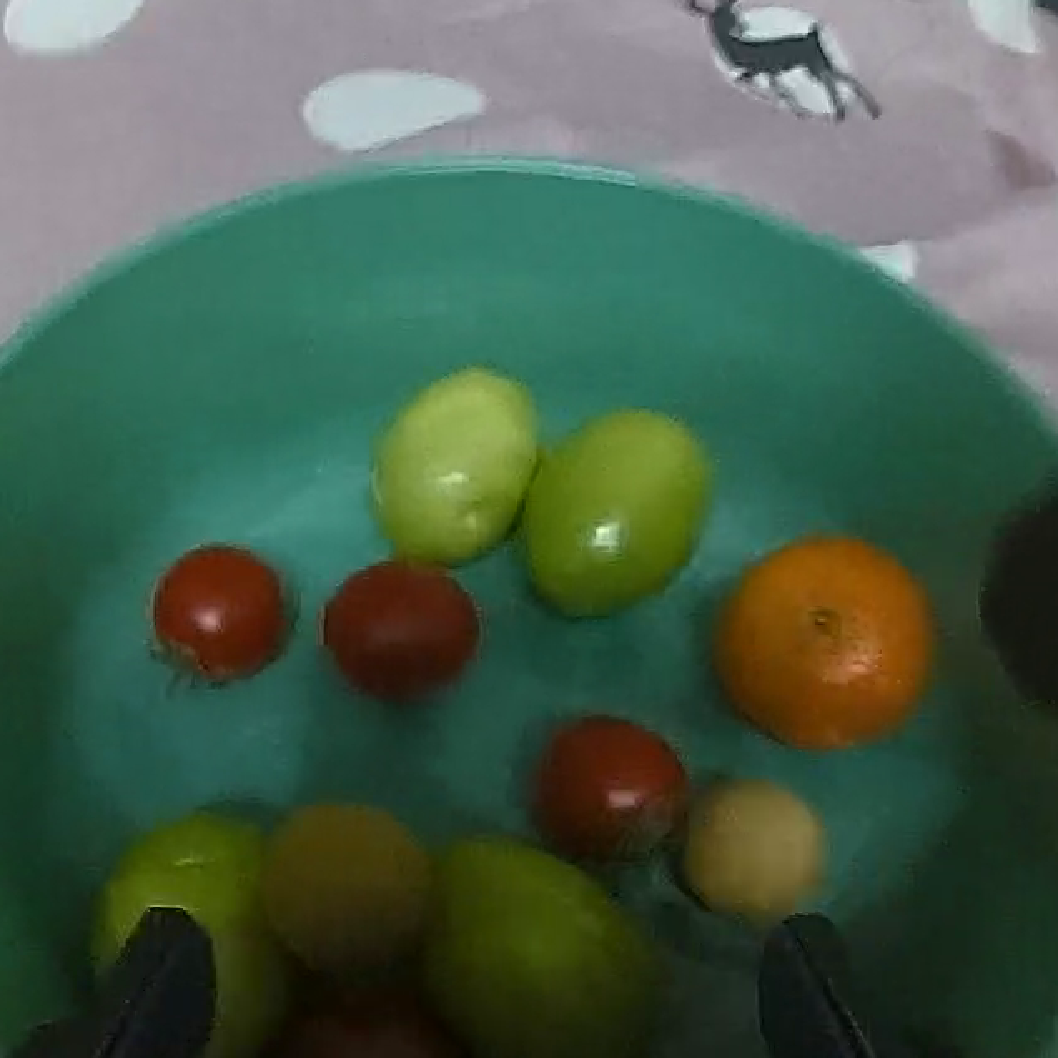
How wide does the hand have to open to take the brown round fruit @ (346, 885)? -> 2.6 centimeters
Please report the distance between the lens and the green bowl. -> 17.6 centimeters
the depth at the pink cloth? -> 36.4 centimeters
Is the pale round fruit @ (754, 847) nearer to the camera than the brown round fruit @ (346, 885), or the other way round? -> the brown round fruit
